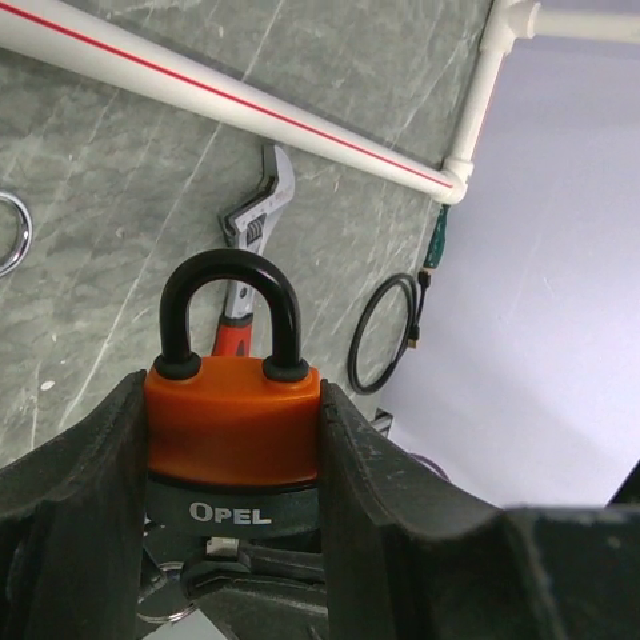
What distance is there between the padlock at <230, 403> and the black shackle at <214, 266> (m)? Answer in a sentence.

From the padlock at <230, 403> to the black shackle at <214, 266> it is 0.030 m.

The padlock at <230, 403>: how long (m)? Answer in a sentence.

The length of the padlock at <230, 403> is about 0.067 m.

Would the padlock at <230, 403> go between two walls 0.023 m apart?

nope

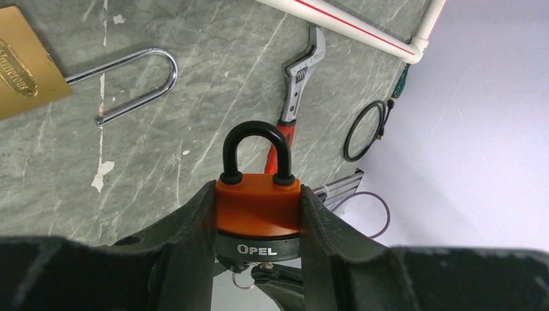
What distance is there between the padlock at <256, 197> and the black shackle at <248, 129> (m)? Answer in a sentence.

From the padlock at <256, 197> to the black shackle at <248, 129> it is 0.032 m.

